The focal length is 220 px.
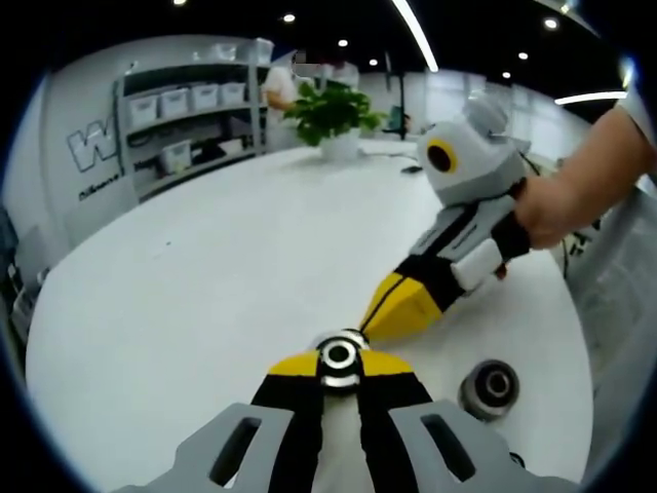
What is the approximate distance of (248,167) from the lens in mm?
810

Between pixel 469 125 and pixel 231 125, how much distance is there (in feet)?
9.681

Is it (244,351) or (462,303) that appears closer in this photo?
(244,351)

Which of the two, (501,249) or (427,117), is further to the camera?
(427,117)

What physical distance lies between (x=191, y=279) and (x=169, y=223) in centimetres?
26.8

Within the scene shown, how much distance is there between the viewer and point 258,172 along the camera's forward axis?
0.713 m

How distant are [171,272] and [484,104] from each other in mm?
366

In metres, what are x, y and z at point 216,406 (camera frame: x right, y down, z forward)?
(-0.079, 0.101, 0.102)

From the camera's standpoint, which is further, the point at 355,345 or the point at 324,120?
the point at 324,120

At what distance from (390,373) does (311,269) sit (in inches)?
6.18

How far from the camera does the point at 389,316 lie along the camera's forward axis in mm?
126

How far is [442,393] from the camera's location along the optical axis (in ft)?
0.352

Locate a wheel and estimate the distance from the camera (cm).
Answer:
[340,354], 12.7 cm

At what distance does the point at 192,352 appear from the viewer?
13.6 cm

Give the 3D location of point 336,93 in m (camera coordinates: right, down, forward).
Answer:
(0.003, -0.532, 0.590)

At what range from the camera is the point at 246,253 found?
25.8cm

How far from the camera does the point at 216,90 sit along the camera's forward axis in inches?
56.36

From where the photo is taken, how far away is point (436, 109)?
12.509 feet
